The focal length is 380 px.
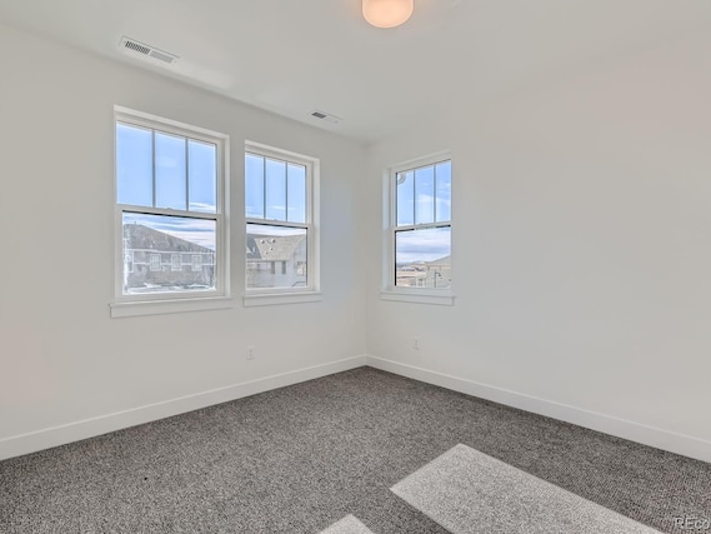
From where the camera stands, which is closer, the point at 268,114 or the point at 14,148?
the point at 14,148

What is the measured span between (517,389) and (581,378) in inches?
20.0

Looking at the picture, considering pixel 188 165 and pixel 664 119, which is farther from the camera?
pixel 188 165

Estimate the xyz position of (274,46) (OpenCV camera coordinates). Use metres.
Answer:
(-0.54, -1.45, 2.50)

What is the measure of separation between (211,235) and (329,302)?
1.41 meters

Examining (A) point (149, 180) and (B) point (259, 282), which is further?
(B) point (259, 282)

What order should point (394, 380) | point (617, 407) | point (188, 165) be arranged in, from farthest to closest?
point (394, 380) → point (188, 165) → point (617, 407)

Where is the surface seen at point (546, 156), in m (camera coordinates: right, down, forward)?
(1.50, -0.86, 2.96)

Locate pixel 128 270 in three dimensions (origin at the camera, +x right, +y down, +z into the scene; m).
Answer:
(-1.71, 0.03, 2.83)

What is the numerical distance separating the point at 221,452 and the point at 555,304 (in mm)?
2601

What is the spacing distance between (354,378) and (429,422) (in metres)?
1.23

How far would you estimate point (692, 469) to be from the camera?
2.18 metres

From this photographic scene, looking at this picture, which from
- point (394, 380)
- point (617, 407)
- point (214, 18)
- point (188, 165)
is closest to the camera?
point (214, 18)

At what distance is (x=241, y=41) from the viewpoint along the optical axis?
244cm

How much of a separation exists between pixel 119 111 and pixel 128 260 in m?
1.09

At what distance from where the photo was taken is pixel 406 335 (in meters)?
4.00

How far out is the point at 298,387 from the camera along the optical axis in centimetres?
367

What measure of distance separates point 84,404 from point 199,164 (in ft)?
6.52

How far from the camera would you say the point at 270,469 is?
7.19 feet

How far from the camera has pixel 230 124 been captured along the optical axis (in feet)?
10.8

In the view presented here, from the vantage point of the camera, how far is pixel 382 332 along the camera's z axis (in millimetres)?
4262

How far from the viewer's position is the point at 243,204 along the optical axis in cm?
341

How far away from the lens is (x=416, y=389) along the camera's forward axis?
3602 mm
